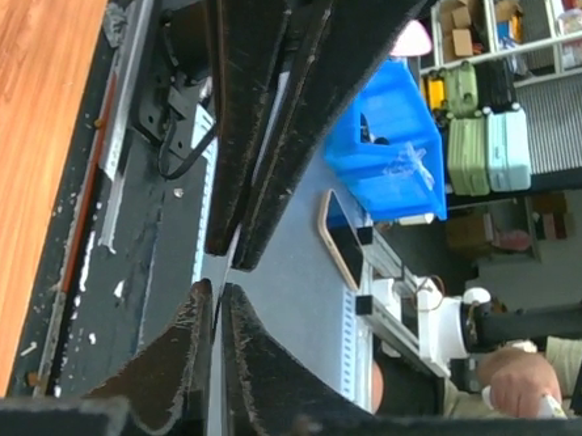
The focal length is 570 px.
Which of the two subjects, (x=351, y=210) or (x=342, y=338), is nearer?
(x=342, y=338)

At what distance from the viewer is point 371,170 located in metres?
0.808

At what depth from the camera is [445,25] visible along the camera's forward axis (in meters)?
4.697

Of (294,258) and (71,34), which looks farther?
(294,258)

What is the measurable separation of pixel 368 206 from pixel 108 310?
58.6cm

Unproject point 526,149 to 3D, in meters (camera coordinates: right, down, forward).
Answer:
(1.576, -0.461, 4.056)

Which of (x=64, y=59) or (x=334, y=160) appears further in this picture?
(x=334, y=160)

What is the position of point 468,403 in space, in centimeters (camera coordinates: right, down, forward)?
(31.9, 34.0, 107.1)

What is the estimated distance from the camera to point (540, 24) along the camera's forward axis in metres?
4.430

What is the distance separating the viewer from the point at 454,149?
13.914 ft

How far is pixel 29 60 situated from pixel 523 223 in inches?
210.47

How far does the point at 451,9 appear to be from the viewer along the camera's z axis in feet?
15.415

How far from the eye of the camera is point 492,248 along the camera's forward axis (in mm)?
5271

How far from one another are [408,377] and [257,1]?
969mm

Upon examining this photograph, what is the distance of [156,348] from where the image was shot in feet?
0.309

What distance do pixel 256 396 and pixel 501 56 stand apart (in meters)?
4.775

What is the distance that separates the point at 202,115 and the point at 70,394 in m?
0.283

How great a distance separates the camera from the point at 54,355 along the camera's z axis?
0.341 m

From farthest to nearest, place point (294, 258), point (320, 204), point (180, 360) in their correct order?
point (320, 204) > point (294, 258) > point (180, 360)

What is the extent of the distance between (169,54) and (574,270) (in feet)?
16.151

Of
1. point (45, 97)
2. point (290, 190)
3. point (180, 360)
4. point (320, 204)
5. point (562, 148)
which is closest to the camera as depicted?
point (180, 360)

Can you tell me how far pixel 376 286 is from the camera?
90.8cm

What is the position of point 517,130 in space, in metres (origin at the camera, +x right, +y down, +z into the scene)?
(1.527, -0.599, 4.086)
